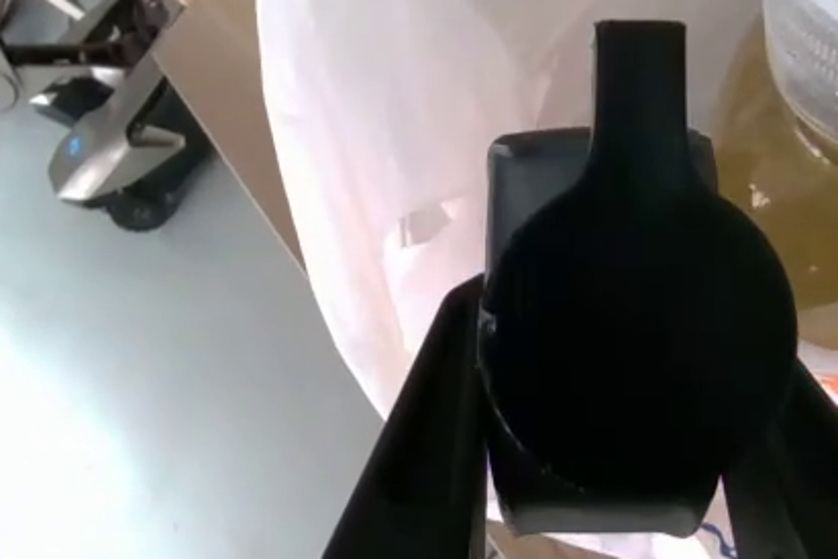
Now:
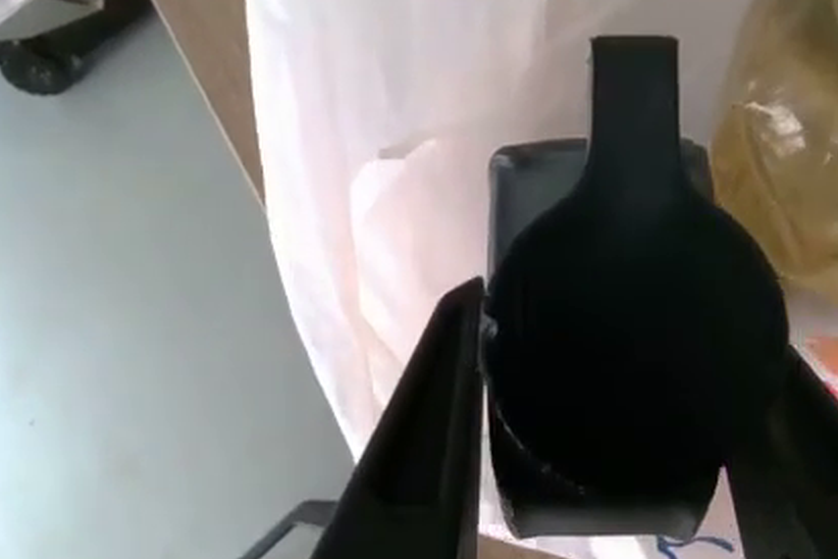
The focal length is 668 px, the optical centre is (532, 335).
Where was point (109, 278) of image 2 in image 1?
[221, 383]
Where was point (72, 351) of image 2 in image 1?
[200, 455]
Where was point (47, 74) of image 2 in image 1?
[147, 212]
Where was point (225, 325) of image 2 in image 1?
[328, 409]
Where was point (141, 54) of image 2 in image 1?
[218, 182]
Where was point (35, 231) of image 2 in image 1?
[155, 351]
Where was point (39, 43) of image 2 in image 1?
[138, 187]
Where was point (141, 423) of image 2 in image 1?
[268, 512]
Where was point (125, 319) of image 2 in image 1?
[240, 418]
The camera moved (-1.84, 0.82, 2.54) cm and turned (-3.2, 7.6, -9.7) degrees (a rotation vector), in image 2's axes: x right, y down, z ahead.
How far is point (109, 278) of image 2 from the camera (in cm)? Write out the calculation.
In image 1: (221, 383)
Lens distortion: small
Without the rotation = (221, 383) rotated by (3.2, -7.6, 9.7) degrees = (105, 283)
Shift in y = 283 − 278 = 5 px, too small to triangulate
Depth ≈ 130.1 cm
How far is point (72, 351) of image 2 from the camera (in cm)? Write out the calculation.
In image 1: (200, 455)
Lens distortion: small
Without the rotation = (200, 455) rotated by (3.2, -7.6, 9.7) degrees = (70, 356)
Shift in y = 356 − 351 = 5 px, too small to triangulate
Depth ≈ 126.4 cm
